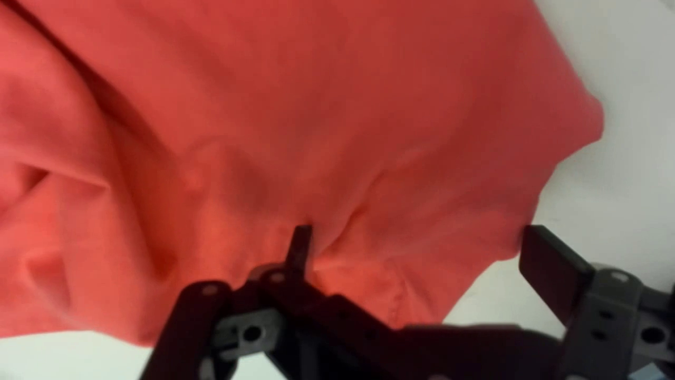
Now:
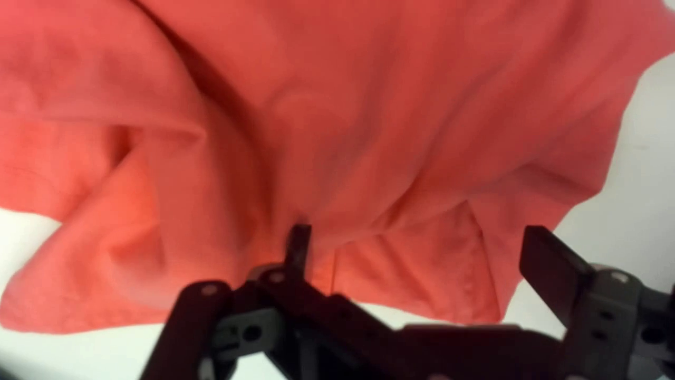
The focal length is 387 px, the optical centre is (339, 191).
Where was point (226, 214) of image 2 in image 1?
[137, 261]
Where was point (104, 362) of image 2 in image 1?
[31, 362]
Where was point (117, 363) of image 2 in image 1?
[45, 365]
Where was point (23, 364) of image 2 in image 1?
out of view
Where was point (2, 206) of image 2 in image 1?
out of view
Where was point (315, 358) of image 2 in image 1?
on the gripper
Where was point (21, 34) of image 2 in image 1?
out of view
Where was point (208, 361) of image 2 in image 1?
on the gripper
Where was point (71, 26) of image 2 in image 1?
out of view
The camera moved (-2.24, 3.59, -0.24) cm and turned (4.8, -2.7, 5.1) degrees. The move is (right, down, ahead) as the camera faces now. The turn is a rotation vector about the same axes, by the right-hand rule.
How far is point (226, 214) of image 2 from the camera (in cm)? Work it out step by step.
In image 1: (137, 261)
Lens distortion: small
Without the rotation = (137, 261) rotated by (-4.8, 2.7, -5.1) degrees = (164, 310)
Disparity in y = 310 - 214 = 96 px
Pixels from centre = 310 - 191 = 119 px
Depth = (focal length × move down - pixels from centre × move ahead) / disparity = (387 × 3.59 - 119 × (-0.24)) / 96 = (1389.33 - (-28.56)) / 96 = 1417.89 / 96 = 14.8 cm
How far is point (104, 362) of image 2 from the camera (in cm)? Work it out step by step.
In image 1: (31, 362)
Lens distortion: small
Without the rotation = (31, 362) rotated by (-4.8, 2.7, -5.1) degrees = (65, 422)
Disparity in y = 422 - 362 = 60 px
Pixels from centre = 422 - 191 = 231 px
Depth = (focal length × move down - pixels from centre × move ahead) / disparity = (387 × 3.59 - 231 × (-0.24)) / 60 = (1389.33 - (-55.44)) / 60 = 1444.77 / 60 = 24.1 cm
